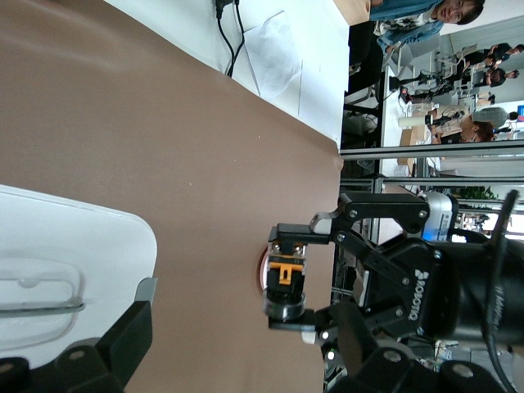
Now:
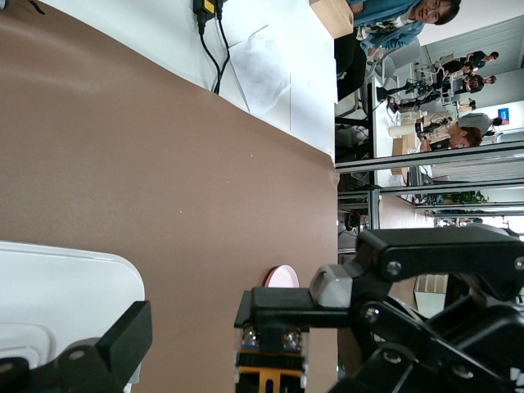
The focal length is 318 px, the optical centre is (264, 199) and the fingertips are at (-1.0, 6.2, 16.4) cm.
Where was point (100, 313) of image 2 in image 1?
[122, 260]
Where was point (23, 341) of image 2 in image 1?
[61, 275]
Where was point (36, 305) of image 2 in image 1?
[71, 249]
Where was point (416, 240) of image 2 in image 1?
[368, 199]
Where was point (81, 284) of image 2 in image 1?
[106, 235]
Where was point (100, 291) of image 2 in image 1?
[121, 243]
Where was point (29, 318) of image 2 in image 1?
[65, 258]
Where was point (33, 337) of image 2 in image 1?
[68, 274]
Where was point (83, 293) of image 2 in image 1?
[108, 243]
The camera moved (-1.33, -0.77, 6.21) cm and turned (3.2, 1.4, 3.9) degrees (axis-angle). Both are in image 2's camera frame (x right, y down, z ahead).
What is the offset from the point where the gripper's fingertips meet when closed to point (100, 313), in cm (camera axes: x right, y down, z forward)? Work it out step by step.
In image 1: (122, 260)
Lens distortion: small
Without the rotation = (122, 260) rotated by (-3.2, -1.4, -3.9) degrees = (116, 290)
Parallax in y = 290 − 313 = -23 px
Pixels from centre = 290 − 199 = 91 px
Depth = (focal length × move down − pixels from centre × move ahead) ÷ parallax = (318 × (-0.77) − 91 × 6.21) ÷ (-23) = (-244.86 − 565.11) ÷ (-23) = -809.97 ÷ (-23) = 35.2 cm
Right of the camera ≈ -18.4 cm
Down from the camera ≈ 12.7 cm
From the fingertips = (right, down, depth) − fingertips = (-18.4, 12.7, 35.2) − (-1.0, 6.2, 16.4) = (-17.4, 6.5, 18.8) cm
Between the fingers? no
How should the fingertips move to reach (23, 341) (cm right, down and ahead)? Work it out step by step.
In image 1: (61, 275)
Lens distortion: small
Without the rotation = (61, 275) rotated by (-3.2, -1.4, -3.9) degrees = (53, 310)
Parallax in y = 310 − 341 = -31 px
Pixels from centre = 310 − 199 = 111 px
Depth = (focal length × move down − pixels from centre × move ahead) ÷ parallax = (318 × (-0.77) − 111 × 6.21) ÷ (-31) = (-244.86 − 689.31) ÷ (-31) = -934.17 ÷ (-31) = 30.1 cm
Right of the camera ≈ -23.1 cm
Down from the camera ≈ 13.5 cm
From the fingertips = (right, down, depth) − fingertips = (-23.1, 13.5, 30.1) − (-1.0, 6.2, 16.4) = (-22.1, 7.3, 13.7) cm
Between the fingers? no
